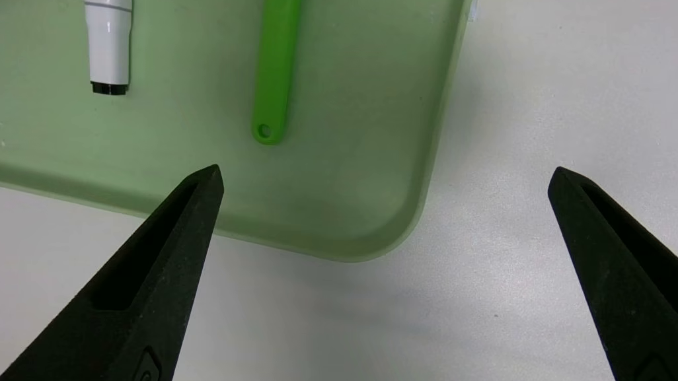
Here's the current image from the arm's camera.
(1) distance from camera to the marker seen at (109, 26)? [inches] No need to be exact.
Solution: 7 inches.
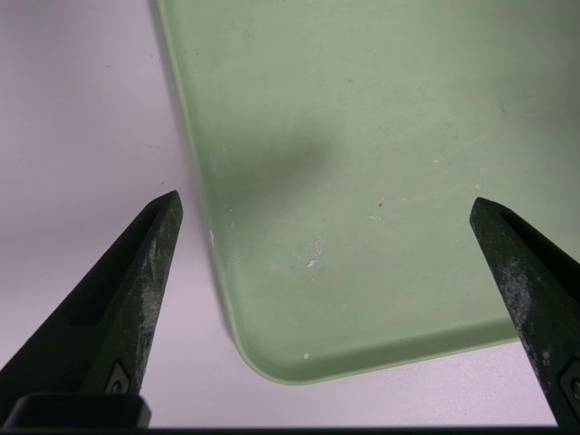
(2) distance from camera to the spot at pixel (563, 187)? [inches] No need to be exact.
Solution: 8 inches.
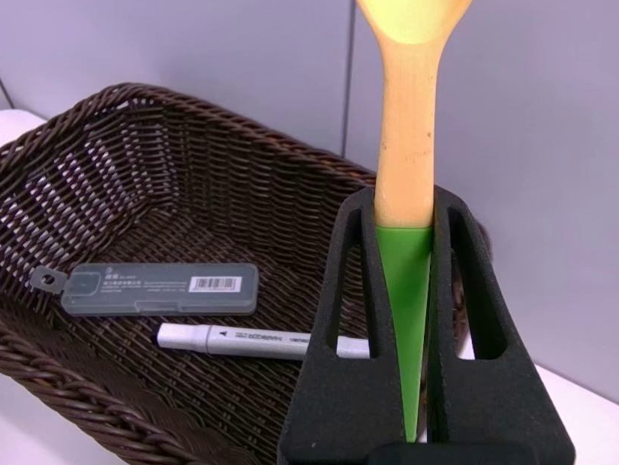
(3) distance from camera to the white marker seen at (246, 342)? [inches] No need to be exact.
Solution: 12 inches.
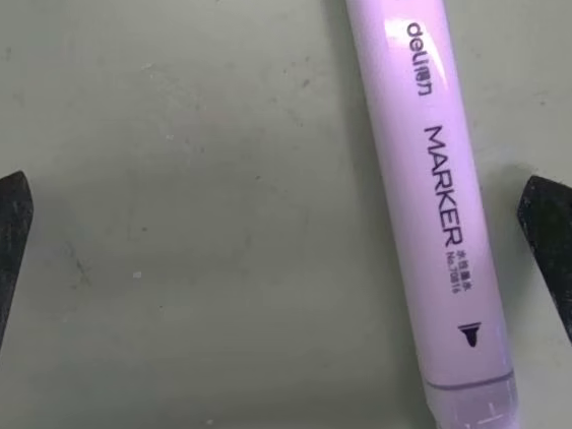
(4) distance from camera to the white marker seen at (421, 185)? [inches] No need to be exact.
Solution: 5 inches.
